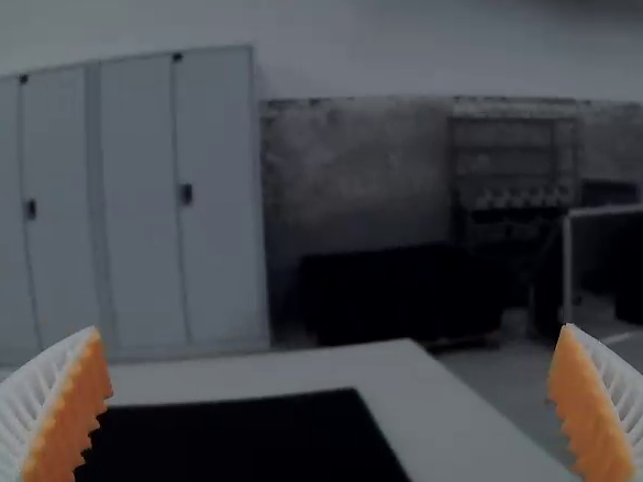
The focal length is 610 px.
(1) For this image, determine the depth of point (x=642, y=352). No need to be exact.
Solution: Depth: 2.9 meters.
(2) Is it the case that point (x=210, y=25) is closer to the camera than point (x=485, y=438)?
Solution: No
(3) I'd like to know which is nearer the camera: point (x=595, y=226) or point (x=563, y=18).
Solution: That's point (x=595, y=226).
(4) Of the two, point (x=507, y=64) and point (x=576, y=283), which is closest to the camera?
Solution: Point (x=576, y=283), it seems.
(5) Give the 3D distance separating point (x=563, y=18) and point (x=576, y=283). No need to be exact.
Solution: That's roughly 2.2 meters.
